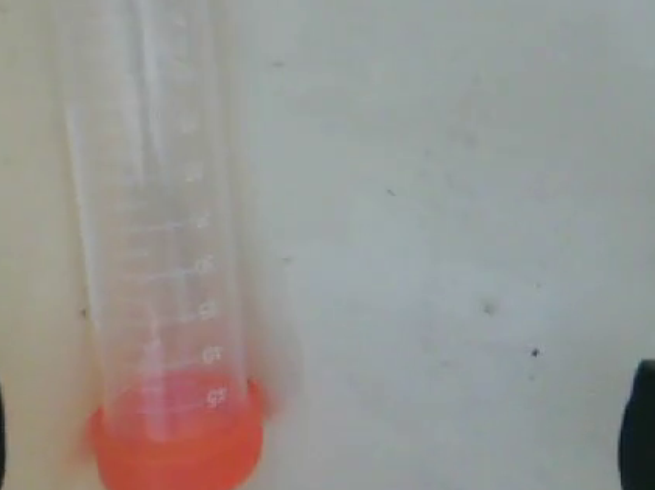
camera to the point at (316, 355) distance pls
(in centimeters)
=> 14.6 centimeters.
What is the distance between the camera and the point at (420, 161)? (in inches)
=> 5.4 inches.
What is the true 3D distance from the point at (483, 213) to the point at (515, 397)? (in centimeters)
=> 3.7 centimeters.
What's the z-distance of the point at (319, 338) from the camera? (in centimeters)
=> 14.5 centimeters.
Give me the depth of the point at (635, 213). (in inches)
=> 5.2 inches.
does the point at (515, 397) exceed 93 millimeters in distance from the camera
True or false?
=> True.
